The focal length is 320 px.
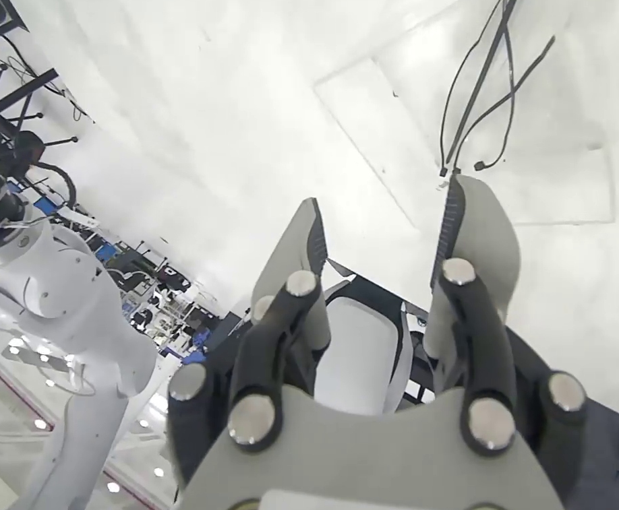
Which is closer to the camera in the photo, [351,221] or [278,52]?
[278,52]

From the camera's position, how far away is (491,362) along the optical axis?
0.214 feet

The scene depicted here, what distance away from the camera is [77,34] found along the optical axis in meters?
0.29

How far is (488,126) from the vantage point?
13.2 centimetres

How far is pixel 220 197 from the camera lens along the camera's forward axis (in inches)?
16.09

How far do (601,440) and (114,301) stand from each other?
2.643 feet

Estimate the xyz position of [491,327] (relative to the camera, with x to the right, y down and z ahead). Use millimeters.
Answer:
(42, 17, 71)

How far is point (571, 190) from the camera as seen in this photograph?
5.24 inches

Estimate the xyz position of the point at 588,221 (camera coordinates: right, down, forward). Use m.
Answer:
(0.143, -0.015, 0.140)

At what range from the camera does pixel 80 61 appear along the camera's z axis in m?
0.33

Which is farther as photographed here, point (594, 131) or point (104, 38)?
point (104, 38)

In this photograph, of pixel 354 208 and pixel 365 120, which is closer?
pixel 365 120

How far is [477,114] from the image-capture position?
13.0 centimetres

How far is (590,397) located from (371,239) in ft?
0.91

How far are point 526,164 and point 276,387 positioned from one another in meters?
0.15

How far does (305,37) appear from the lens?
0.15m
